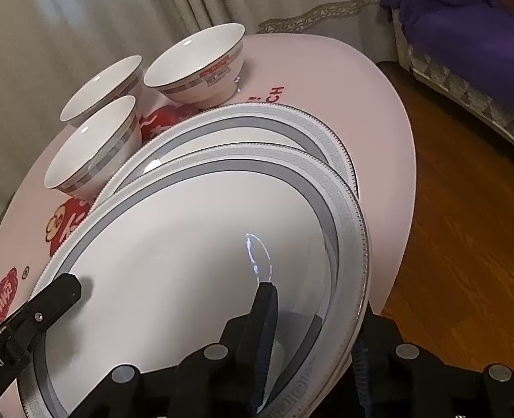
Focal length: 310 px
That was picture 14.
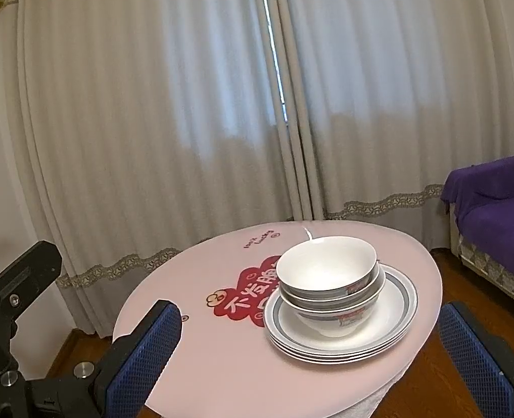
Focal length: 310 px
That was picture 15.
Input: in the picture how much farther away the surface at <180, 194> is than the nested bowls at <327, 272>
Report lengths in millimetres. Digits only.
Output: 1061
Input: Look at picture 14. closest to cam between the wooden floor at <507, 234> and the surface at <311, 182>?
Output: surface at <311, 182>
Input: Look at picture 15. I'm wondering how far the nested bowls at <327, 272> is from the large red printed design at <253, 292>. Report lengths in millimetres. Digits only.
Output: 194
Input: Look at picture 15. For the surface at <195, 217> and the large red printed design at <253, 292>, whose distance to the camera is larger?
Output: surface at <195, 217>
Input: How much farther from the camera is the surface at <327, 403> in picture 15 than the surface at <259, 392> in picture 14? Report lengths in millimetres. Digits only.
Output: 206
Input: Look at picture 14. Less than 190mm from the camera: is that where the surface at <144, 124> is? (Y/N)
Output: N
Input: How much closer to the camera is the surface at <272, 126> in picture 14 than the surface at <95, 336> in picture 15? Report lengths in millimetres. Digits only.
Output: 1467
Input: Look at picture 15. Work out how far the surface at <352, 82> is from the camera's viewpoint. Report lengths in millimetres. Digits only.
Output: 1274
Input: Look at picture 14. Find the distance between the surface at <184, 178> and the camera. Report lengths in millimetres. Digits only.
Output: 187
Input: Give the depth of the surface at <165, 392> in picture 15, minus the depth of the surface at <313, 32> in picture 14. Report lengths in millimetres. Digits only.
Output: -814
